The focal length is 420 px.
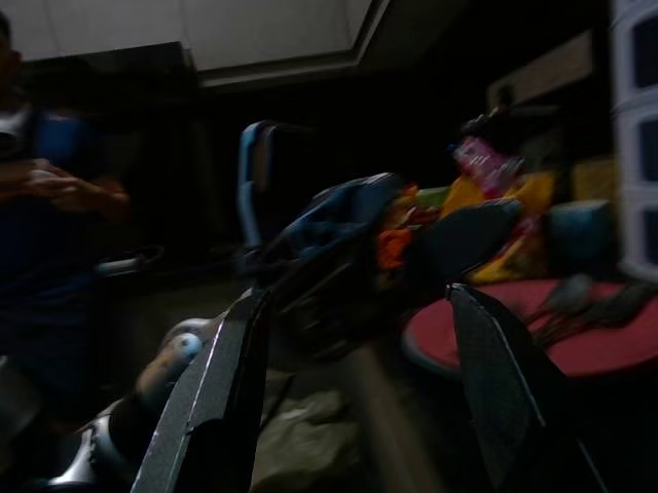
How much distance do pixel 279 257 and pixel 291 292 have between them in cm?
1.6

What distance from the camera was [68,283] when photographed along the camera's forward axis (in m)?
0.97

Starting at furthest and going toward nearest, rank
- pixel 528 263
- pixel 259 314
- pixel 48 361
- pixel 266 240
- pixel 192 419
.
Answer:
pixel 48 361, pixel 528 263, pixel 266 240, pixel 259 314, pixel 192 419

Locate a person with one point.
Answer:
(46,174)

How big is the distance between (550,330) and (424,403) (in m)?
0.13

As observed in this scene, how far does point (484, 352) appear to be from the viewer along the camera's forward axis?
87 mm

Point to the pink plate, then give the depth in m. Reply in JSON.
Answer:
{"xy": [576, 345], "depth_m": 0.324}

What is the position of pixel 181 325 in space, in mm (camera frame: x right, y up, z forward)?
(-110, -68, 313)

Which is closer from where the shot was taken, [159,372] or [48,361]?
[159,372]

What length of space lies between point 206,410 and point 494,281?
1.888ft

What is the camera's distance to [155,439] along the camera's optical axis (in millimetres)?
66

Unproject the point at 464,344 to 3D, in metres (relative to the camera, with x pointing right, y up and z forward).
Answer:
(0.032, -0.026, 0.100)

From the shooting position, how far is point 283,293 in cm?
18.3

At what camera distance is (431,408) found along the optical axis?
13.08 inches

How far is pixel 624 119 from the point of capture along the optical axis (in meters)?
0.51

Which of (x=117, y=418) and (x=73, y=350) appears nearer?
(x=117, y=418)

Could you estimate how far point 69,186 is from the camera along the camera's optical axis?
0.86 meters

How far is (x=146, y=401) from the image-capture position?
0.29 m

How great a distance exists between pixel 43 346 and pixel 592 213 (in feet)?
3.60
